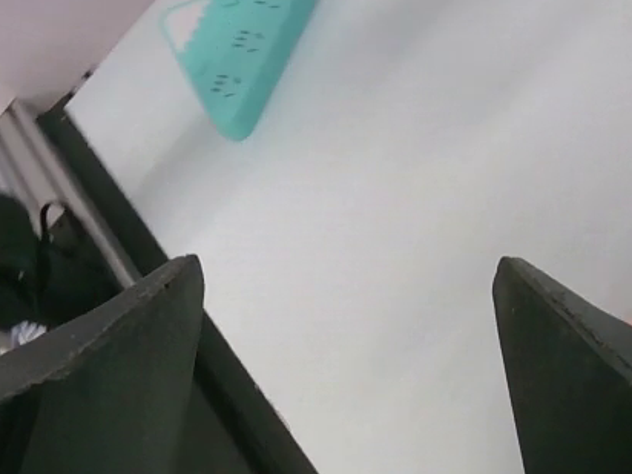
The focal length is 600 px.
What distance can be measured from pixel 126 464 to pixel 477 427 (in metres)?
0.309

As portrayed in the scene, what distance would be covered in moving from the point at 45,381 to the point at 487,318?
13.99 inches

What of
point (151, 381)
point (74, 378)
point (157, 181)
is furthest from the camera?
point (157, 181)

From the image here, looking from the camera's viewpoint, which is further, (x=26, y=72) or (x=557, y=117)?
(x=26, y=72)

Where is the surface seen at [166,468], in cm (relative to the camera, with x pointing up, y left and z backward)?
(-4.9, 3.2, -12.5)

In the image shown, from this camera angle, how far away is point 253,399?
462mm

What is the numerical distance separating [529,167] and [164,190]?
0.375 meters

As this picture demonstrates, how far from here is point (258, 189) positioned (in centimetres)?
57.2

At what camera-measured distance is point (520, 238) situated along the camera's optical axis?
1.355 ft

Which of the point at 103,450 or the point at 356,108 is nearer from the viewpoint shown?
the point at 103,450

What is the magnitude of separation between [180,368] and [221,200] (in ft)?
1.536

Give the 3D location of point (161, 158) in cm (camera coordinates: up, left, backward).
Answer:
(8.4, 16.6, -66.7)

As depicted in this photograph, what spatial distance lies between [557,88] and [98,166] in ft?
1.529

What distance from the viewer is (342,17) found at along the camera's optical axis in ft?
2.035

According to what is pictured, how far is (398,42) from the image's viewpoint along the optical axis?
22.30 inches

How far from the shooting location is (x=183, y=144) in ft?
2.165

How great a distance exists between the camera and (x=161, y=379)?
0.394ft

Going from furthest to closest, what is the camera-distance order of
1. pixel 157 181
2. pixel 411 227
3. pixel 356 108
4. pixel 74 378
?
pixel 157 181
pixel 356 108
pixel 411 227
pixel 74 378

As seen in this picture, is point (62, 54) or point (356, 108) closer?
point (356, 108)

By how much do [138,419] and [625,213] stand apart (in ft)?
1.194

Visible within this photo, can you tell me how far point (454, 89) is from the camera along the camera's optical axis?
0.506m

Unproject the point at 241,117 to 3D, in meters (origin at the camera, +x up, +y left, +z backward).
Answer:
(0.106, 0.066, -0.553)

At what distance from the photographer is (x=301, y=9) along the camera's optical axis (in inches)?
22.95
